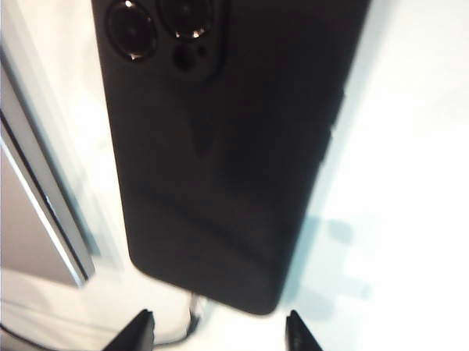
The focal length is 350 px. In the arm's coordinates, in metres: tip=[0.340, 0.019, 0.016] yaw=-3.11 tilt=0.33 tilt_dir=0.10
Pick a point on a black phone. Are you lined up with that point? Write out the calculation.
Black phone: pixel (224, 93)
Going straight down, the gripper lands at: (274, 219)
Offset right in the picture ~ -0.017 m
Offset up in the picture ~ 0.048 m
Picture right, in the arm's axes = (cos(yaw), sin(yaw)) = (cos(-3.11), sin(-3.11)) = (-1.000, -0.032)
Picture up, in the arm's axes = (-sin(yaw), cos(yaw)) = (0.032, -1.000)
Move = offset right * picture right + offset up * picture up = -0.017 * (-1.000, -0.032) + 0.048 * (0.032, -1.000) = (0.019, -0.047) m
Goal = tip + move = (0.340, 0.019) + (0.019, -0.047) = (0.359, -0.028) m
Length of the move = sqrt(0.019**2 + (-0.047)**2) = 0.051 m
Lined up (within 0.02 m)? 0.051 >= 0.02, so no
